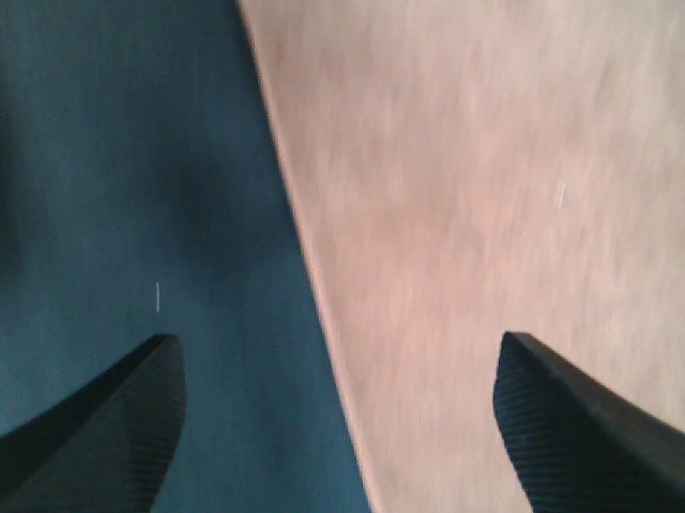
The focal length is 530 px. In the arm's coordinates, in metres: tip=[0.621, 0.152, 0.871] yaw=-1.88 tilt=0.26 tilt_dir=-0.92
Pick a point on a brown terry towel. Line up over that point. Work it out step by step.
Brown terry towel: pixel (482, 152)
Where the gripper would land: (291, 254)
Gap right in the picture ≈ 0.096 m
Gap up in the picture ≈ 0.052 m
Picture right, in the arm's axes = (cos(yaw), sin(yaw)) = (cos(-1.88), sin(-1.88)) = (-0.304, -0.953)
Picture up, in the arm's axes = (-sin(yaw), cos(yaw)) = (0.953, -0.304)
Move = gap right × picture right + gap up × picture up = 0.096 × (-0.304, -0.953) + 0.052 × (0.953, -0.304) = (0.020, -0.107) m
Target = tip + move = (0.621, 0.152) + (0.020, -0.107) = (0.641, 0.045) m
Distance to move = √(0.020² + (-0.107)²) = 0.109 m
Lined up before moving (within 0.02 m)? 0.109 ≥ 0.02, so no
